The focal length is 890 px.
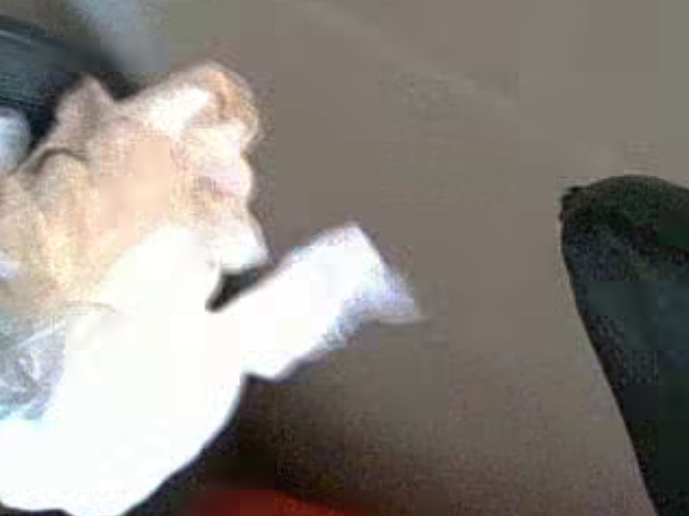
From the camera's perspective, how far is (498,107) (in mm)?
249

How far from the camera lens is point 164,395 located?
0.107m

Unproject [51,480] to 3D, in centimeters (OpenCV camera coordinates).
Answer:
(-3.6, 2.7, 10.7)

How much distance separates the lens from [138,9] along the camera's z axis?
37.3 cm

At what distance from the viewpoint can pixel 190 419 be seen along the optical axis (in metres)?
0.114

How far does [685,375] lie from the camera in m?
0.084

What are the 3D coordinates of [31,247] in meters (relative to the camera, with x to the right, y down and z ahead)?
(-0.034, -0.001, 0.094)

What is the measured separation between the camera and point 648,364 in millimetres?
90

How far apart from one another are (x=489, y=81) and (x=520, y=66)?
0.013 meters

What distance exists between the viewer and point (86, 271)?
0.099 metres

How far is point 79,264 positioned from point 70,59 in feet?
1.163

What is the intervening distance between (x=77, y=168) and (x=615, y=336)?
65 millimetres

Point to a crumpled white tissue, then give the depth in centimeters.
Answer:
(114, 297), 10.0 centimeters

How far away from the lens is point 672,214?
9.0 centimetres
